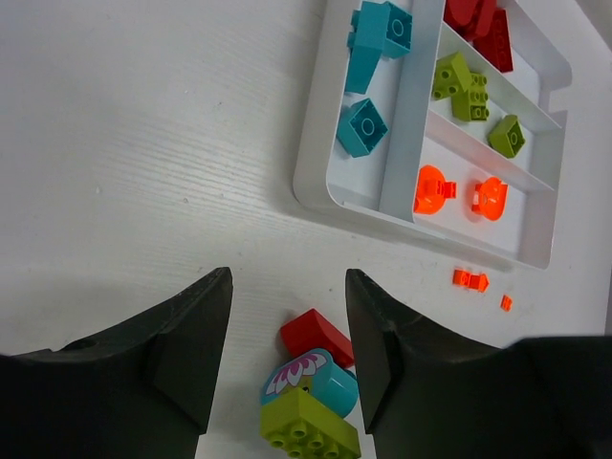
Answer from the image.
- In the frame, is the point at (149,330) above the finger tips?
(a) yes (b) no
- (b)
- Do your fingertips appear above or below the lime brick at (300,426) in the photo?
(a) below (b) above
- (b)
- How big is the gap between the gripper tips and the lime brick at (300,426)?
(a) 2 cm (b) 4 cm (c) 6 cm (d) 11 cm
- (d)
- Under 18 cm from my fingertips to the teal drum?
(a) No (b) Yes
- (b)
